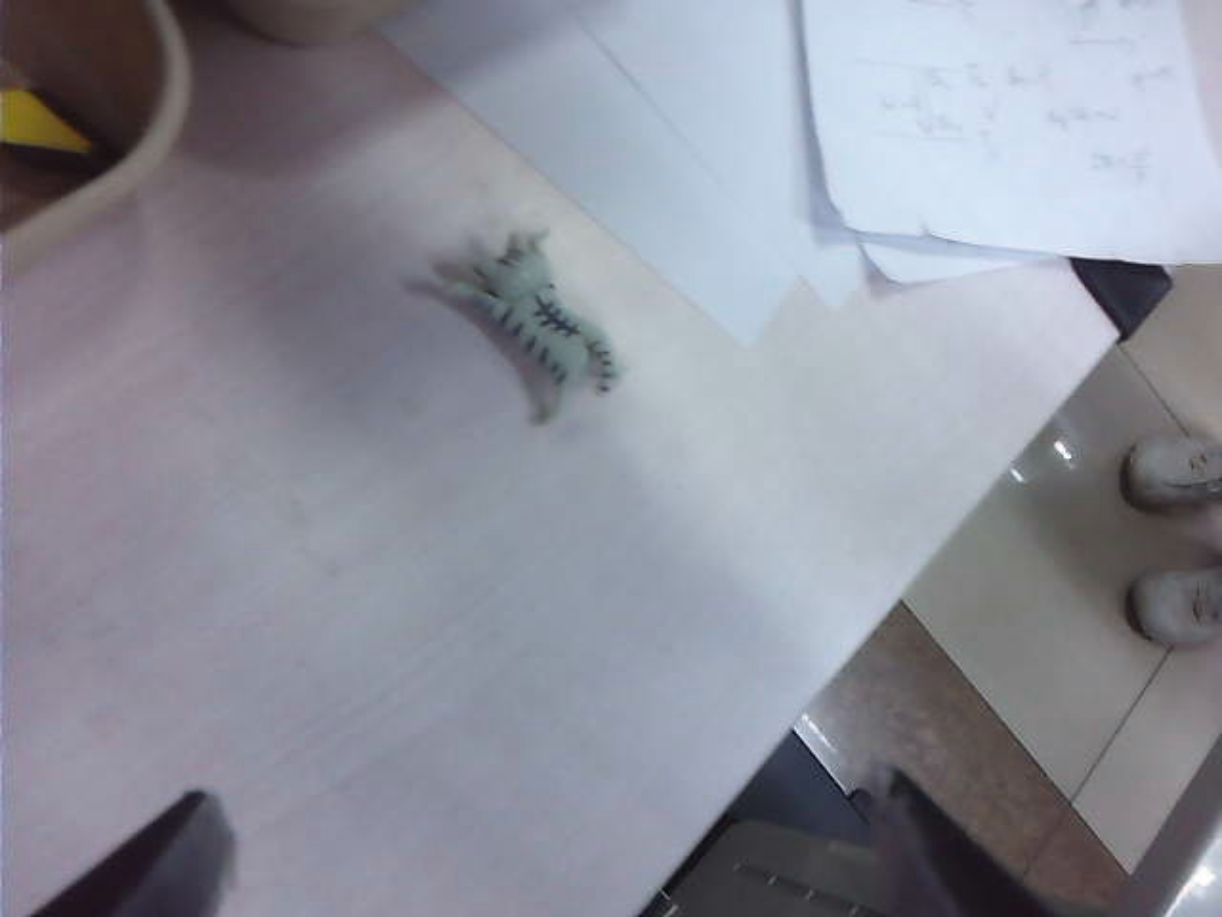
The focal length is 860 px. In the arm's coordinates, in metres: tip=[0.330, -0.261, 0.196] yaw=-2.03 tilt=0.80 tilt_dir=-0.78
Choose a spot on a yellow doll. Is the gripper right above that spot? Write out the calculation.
Yellow doll: at (39, 125)
Going straight down, the gripper lands at: (412, 722)
Offset right in the image ~ -0.109 m
Offset up in the image ~ 0.149 m
Image right, in the arm's axes = (cos(yaw), sin(yaw)) = (cos(-2.03), sin(-2.03)) = (-0.443, -0.896)
Image up, in the arm's axes = (-sin(yaw), cos(yaw)) = (0.896, -0.443)
Move = offset right * image right + offset up * image up = -0.109 * (-0.443, -0.896) + 0.149 * (0.896, -0.443) = (0.182, 0.032) m
Target = tip + move = (0.330, -0.261) + (0.182, 0.032) = (0.512, -0.229) m
Distance to move = sqrt(0.182**2 + 0.032**2) = 0.185 m
Lined up (within 0.02 m)? 0.185 >= 0.02, so no
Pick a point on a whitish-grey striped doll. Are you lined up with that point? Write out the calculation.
Whitish-grey striped doll: at (537, 325)
Going straight down, the gripper lands at: (412, 722)
Offset right in the image ~ 0.026 m
Offset up in the image ~ 0.118 m
Image right, in the arm's axes = (cos(yaw), sin(yaw)) = (cos(-2.03), sin(-2.03)) = (-0.443, -0.896)
Image up, in the arm's axes = (-sin(yaw), cos(yaw)) = (0.896, -0.443)
Move = offset right * image right + offset up * image up = 0.026 * (-0.443, -0.896) + 0.118 * (0.896, -0.443) = (0.094, -0.076) m
Target = tip + move = (0.330, -0.261) + (0.094, -0.076) = (0.424, -0.337) m
Distance to move = sqrt(0.094**2 + (-0.076)**2) = 0.121 m
Lined up (within 0.02 m)? 0.121 >= 0.02, so no
